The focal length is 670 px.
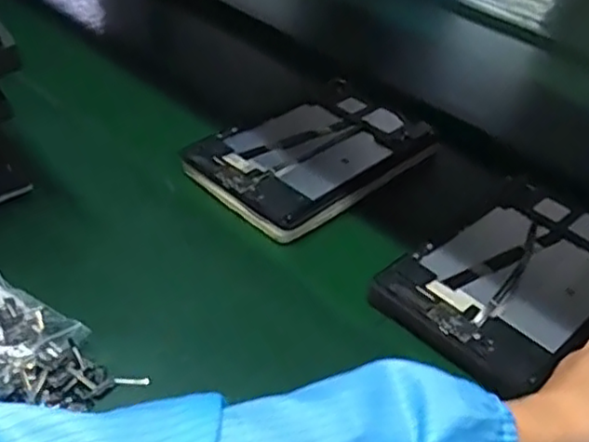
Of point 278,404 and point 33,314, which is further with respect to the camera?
point 33,314

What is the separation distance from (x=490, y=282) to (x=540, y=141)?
118.0 centimetres

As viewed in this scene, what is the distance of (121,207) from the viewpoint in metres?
0.672

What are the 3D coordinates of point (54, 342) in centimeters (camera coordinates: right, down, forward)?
(-16.9, 8.6, 47.5)

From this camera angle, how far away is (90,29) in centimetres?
143.6

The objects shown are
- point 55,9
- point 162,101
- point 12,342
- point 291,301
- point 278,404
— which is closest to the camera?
point 278,404

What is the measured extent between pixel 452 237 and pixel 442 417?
301 mm

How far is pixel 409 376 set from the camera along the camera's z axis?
347 mm

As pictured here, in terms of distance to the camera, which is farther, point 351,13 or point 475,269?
point 351,13

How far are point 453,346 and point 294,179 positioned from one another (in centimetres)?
23.8

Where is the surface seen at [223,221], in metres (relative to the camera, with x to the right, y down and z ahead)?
(-0.071, 0.000, 0.675)

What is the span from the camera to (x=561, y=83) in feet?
5.482

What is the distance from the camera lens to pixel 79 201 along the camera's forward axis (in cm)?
64.9

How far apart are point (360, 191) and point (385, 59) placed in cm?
98.1

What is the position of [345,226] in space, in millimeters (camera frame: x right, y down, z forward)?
(51, 6, 663)

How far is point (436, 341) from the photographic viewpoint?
51.3 centimetres

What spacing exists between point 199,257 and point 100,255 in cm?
9.6

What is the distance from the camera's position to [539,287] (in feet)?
1.872

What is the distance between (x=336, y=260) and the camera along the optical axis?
66.5 centimetres

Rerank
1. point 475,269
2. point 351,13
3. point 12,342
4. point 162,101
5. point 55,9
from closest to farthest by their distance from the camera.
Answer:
point 12,342, point 475,269, point 162,101, point 55,9, point 351,13

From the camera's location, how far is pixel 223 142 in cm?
69.9

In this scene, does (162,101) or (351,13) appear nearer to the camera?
(162,101)
